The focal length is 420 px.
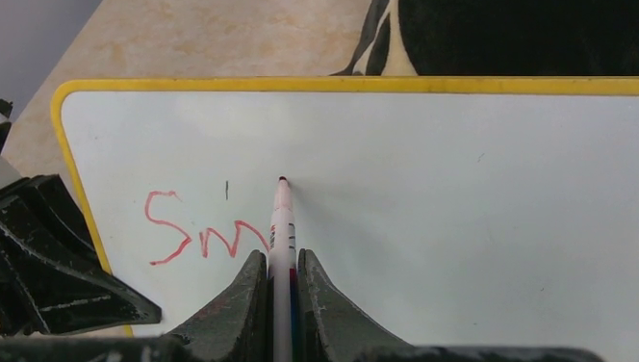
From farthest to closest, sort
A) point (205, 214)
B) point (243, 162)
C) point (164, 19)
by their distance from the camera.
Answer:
1. point (164, 19)
2. point (205, 214)
3. point (243, 162)

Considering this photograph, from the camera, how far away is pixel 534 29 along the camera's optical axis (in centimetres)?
26.3

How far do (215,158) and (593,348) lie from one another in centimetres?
20.1

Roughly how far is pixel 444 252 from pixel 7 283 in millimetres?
268

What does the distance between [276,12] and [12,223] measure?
431 mm

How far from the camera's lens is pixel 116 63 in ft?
1.925

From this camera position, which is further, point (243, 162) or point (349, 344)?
point (243, 162)

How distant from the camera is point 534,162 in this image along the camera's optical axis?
167mm

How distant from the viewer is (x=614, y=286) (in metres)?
0.179

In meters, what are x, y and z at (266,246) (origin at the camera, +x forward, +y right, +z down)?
(0.224, -0.029, 0.036)

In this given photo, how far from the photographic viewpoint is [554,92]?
155 millimetres

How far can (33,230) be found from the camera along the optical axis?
0.818 feet

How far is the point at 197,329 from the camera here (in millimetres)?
78

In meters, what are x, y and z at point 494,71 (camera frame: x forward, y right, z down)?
(0.282, 0.114, -0.071)

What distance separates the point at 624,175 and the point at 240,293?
0.150 m

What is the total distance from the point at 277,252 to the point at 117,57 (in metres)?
0.564

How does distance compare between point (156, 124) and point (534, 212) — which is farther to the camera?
point (156, 124)

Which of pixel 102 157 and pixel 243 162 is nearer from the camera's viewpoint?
pixel 243 162

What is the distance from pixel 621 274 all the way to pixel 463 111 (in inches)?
3.81

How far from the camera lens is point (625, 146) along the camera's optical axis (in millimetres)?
157

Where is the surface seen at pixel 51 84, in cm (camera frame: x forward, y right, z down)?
(59.5, -39.6, -14.3)

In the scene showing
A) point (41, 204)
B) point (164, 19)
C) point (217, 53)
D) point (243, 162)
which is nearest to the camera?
point (243, 162)

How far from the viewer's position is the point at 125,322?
0.885 feet
